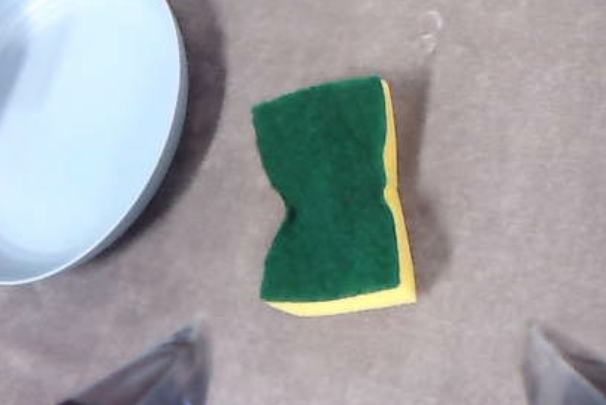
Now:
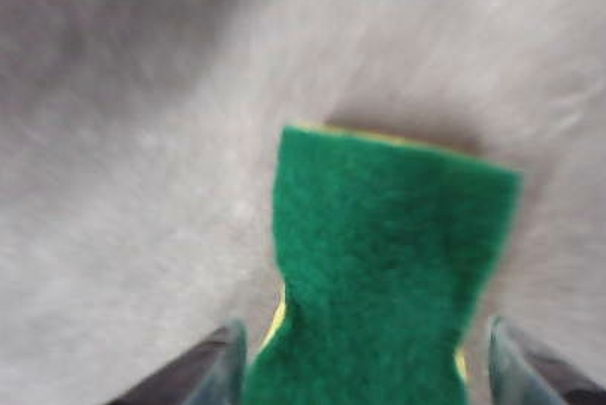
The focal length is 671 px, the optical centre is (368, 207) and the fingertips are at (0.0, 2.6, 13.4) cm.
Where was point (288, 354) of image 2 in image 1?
[287, 230]
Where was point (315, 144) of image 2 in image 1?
[270, 108]
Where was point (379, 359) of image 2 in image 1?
[335, 209]
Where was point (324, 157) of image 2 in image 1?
[276, 112]
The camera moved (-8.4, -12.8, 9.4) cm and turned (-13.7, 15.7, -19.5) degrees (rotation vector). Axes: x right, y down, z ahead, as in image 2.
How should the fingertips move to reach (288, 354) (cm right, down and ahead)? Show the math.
In image 1: (287, 230)
Lens distortion: small
Without the rotation = (287, 230) rotated by (13.7, -15.7, 19.5) degrees = (112, 0)
Parallax in y = 0 − 354 = -354 px
Pixels from centre = 0 − 207 = -207 px
Depth = (focal length × move down − pixels from centre × move ahead) / parallax = (671 × (-12.8) − (-207) × 9.4) / (-354) = (-8588.8 − (-1945.8)) / (-354) = -6643 / (-354) = 18.8 cm
Right of the camera = (x − centre x) × depth / focal length = (288 − 368) × 18.8 / 671 = -2.2 cm
Down from the camera = (y − centre y) × depth / focal length = (354 − 207) × 18.8 / 671 = 4.1 cm
Offset = (right, down, depth) − fingertips = (-2.2, 4.1, 18.8) − (0.0, 2.6, 13.4) = (-2.2, 1.5, 5.4) cm
Between the fingers? no
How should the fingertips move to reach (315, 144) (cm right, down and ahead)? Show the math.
In image 1: (270, 108)
Lens distortion: small
Without the rotation = (270, 108) rotated by (13.7, -15.7, 19.5) degrees = (133, -145)
Parallax in y = -145 − 144 = -289 px
Pixels from centre = -145 − 207 = -352 px
Depth = (focal length × move down − pixels from centre × move ahead) / parallax = (671 × (-12.8) − (-352) × 9.4) / (-289) = (-8588.8 − (-3308.8)) / (-289) = -5280 / (-289) = 18.3 cm
Right of the camera = (x − centre x) × depth / focal length = (315 − 368) × 18.3 / 671 = -1.4 cm
Down from the camera = (y − centre y) × depth / focal length = (144 − 207) × 18.3 / 671 = -1.7 cm
Offset = (right, down, depth) − fingertips = (-1.4, -1.7, 18.3) − (0.0, 2.6, 13.4) = (-1.4, -4.3, 4.9) cm
Between the fingers? no
